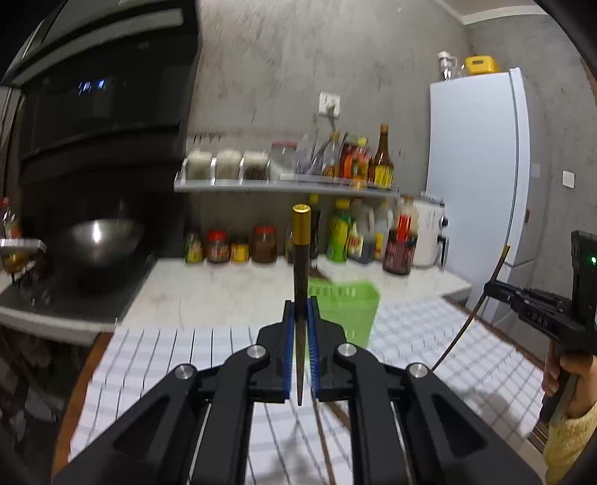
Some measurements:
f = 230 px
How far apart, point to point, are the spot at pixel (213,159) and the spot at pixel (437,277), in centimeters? 93.8 cm or so.
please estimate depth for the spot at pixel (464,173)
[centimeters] Roughly 75.3 cm from the viewpoint.
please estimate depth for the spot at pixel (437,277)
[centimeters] It's 80.0 cm away.
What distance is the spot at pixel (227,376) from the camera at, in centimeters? I'd say 6.5 cm.
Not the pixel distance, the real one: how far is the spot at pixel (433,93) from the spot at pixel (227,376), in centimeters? Roughly 131.7 cm.
